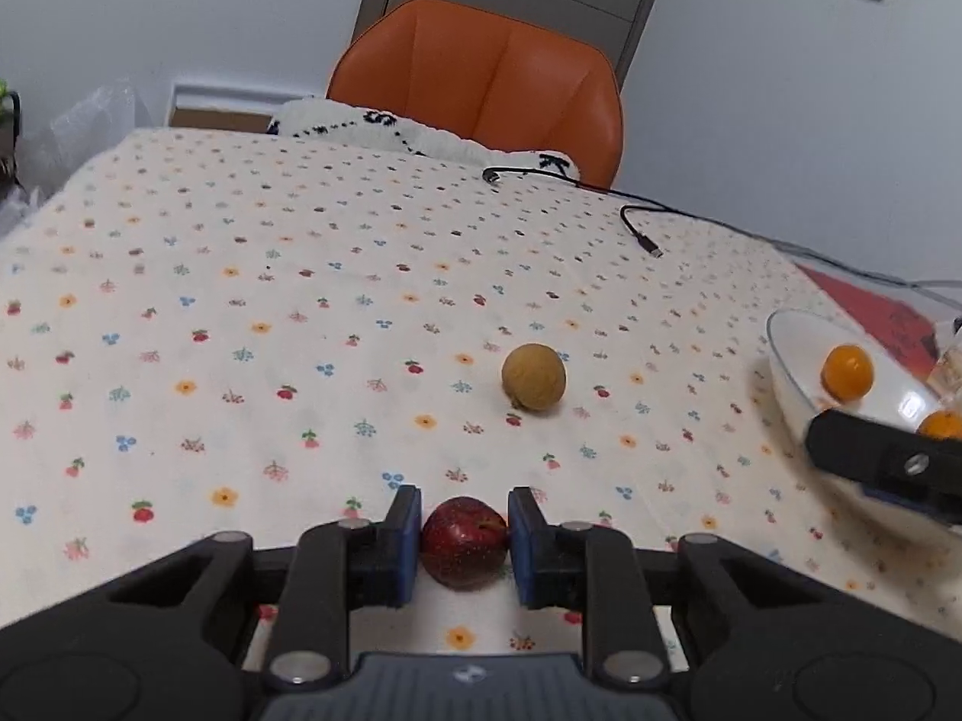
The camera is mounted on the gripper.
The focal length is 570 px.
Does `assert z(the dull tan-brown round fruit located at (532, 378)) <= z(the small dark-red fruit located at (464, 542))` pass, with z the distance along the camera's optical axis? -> No.
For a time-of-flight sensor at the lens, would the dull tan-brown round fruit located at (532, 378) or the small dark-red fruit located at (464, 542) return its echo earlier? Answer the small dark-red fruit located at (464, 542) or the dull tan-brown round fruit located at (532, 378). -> The small dark-red fruit.
